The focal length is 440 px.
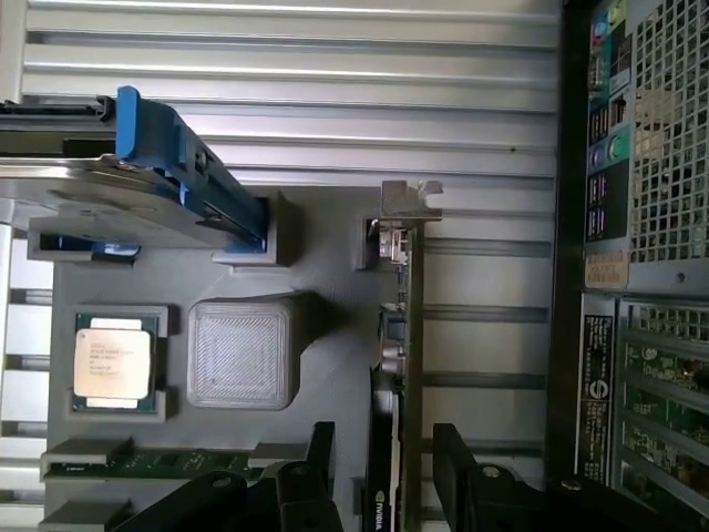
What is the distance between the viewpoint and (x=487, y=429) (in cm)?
25.8

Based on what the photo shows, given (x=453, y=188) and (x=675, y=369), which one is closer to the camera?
(x=675, y=369)

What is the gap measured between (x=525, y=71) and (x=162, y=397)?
0.943ft

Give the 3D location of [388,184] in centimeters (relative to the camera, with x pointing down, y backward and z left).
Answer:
(-2.6, -13.2, -1.1)

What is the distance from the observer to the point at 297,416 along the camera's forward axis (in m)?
0.253

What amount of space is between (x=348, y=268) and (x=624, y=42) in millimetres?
181

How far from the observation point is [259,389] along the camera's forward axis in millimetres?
113

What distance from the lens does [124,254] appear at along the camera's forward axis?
253 mm

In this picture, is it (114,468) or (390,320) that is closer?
(390,320)

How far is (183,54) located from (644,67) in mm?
251

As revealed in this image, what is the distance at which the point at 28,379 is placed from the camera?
0.261 m

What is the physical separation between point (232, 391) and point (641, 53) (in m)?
0.226

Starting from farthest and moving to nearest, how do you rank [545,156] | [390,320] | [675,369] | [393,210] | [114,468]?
[545,156], [114,468], [675,369], [390,320], [393,210]

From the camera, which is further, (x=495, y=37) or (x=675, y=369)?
(x=495, y=37)

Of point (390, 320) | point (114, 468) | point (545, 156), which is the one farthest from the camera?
point (545, 156)

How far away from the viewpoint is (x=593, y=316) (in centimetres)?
23.9

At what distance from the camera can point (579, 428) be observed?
23.8 centimetres

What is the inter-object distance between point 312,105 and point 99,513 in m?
0.263

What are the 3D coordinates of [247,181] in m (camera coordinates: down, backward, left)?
(-0.055, -0.265, 0.064)

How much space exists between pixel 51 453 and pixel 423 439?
8.03 inches

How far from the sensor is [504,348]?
0.259 metres

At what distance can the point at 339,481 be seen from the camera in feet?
0.827

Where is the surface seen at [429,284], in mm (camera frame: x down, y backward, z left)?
(8, -262, -45)
